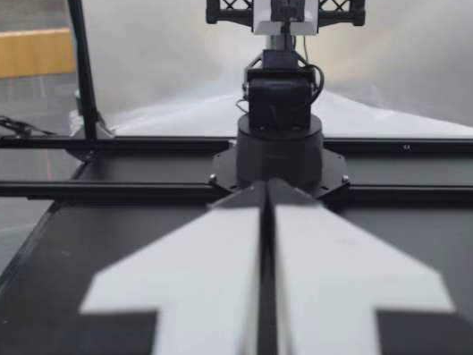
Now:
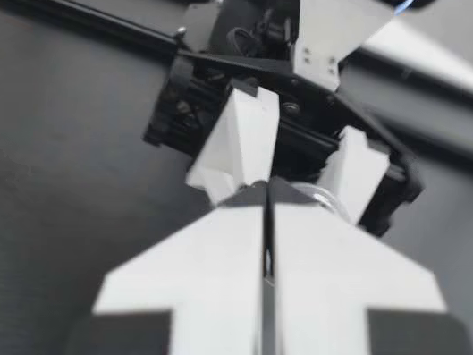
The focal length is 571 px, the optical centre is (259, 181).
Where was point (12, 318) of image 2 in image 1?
out of view
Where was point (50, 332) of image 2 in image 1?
out of view
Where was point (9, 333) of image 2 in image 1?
out of view
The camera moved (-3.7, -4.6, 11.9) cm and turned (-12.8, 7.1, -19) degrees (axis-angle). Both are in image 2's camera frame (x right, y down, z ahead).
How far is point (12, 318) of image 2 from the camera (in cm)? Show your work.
In image 1: out of view, so can't triangulate
Depth by eye ≈ 34.3 cm
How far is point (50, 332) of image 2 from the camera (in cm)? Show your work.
In image 1: out of view, so can't triangulate
Depth by eye ≈ 34.6 cm
